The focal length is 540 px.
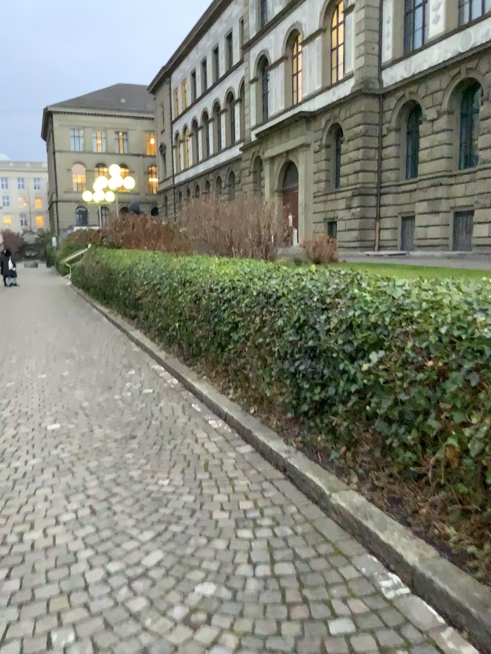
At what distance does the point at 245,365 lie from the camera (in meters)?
4.91

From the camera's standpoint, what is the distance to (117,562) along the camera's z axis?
8.17ft

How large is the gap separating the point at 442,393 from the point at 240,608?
4.47 feet

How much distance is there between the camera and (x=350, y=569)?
2.40m

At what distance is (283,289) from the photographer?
15.1ft

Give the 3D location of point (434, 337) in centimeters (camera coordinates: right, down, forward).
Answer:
(99, 9, 282)

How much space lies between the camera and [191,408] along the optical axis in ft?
15.9

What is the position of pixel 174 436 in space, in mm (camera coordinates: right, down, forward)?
(-539, 895, 4133)

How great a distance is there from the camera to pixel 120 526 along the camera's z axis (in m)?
2.81

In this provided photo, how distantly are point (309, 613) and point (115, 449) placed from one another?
2.12 m

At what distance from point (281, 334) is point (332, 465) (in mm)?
1257

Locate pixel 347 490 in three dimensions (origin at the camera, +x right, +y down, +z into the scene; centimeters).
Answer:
(57, 94, 296)

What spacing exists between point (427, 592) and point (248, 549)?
826mm

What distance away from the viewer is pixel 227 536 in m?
2.69

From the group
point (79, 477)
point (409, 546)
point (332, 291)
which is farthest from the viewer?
point (332, 291)

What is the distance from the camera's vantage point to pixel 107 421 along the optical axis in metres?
4.51

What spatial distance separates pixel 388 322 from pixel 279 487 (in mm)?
1186

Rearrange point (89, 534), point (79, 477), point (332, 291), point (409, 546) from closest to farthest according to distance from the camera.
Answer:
1. point (409, 546)
2. point (89, 534)
3. point (79, 477)
4. point (332, 291)

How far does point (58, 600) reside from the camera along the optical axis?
223 centimetres

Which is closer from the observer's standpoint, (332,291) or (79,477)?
(79,477)

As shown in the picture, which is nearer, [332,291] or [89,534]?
[89,534]

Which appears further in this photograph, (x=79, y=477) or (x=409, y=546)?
(x=79, y=477)

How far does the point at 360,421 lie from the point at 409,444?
1.71 feet
